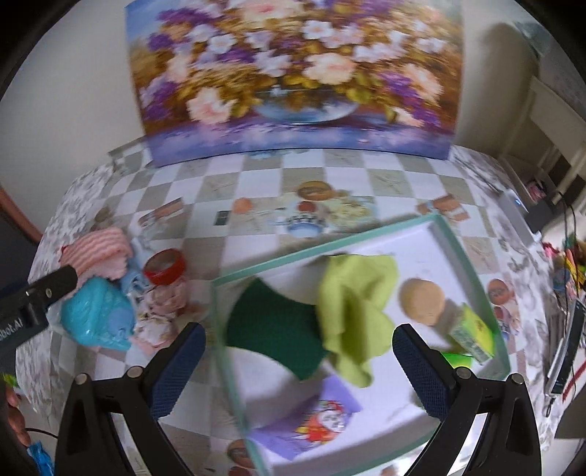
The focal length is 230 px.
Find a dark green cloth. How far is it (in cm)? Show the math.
Position in the image: (273, 326)
Edges: (267, 356), (295, 300)
Span in the image = √((295 − 267)² + (356 − 300)²) = 63 px
Real span ≈ 5.7 cm
Depth = focal length × real span / span in the image = 230 × 5.7 / 63 = 20.8 cm
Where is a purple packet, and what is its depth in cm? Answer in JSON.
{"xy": [315, 421], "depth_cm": 14.5}
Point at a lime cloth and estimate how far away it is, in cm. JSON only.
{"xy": [352, 308], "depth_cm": 19.0}
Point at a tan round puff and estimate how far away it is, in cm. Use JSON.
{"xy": [421, 300], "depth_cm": 20.9}
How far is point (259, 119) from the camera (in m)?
0.315
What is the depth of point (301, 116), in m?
0.311
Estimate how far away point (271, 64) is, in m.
0.246
